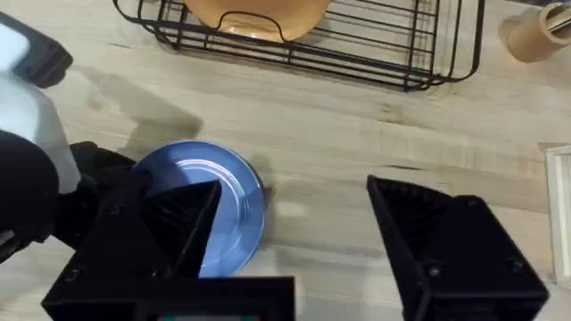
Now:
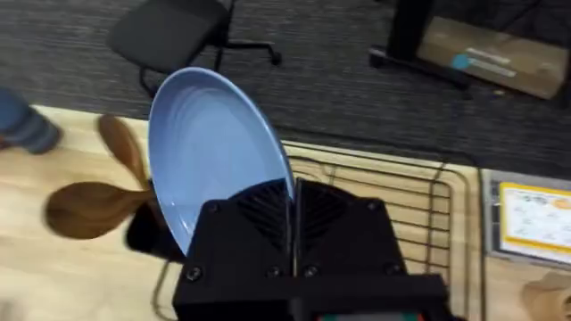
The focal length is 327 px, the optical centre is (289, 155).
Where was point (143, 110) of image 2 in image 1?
out of view
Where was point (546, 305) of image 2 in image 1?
[523, 27]
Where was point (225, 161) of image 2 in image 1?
out of view
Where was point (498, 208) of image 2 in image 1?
out of view
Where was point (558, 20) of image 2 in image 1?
out of view
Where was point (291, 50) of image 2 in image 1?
out of view
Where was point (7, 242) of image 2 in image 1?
out of view
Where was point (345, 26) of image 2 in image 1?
out of view
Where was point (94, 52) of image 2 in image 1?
out of view
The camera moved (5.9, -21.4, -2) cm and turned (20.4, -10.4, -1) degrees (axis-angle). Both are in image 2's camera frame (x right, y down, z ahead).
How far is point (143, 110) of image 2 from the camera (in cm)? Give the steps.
Match in image 1: out of view, so can't triangulate
Depth by eye ≈ 180.4 cm
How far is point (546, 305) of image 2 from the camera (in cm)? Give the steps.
Match in image 1: (523, 27)
Lens distortion: small
Corrected for the turn = (523, 27) rotated by (-20.4, 10.4, 1) degrees = (605, 145)
Parallax in y = 145 - 305 = -160 px
Pixels from centre = 145 - 155 = -10 px
Depth = (focal length * move down - pixels from centre * move ahead) / parallax = (327 * (-21.4) - (-10) * (-2)) / (-160) = (-6997.8 - 20) / (-160) = -7017.8 / (-160) = 43.9 cm
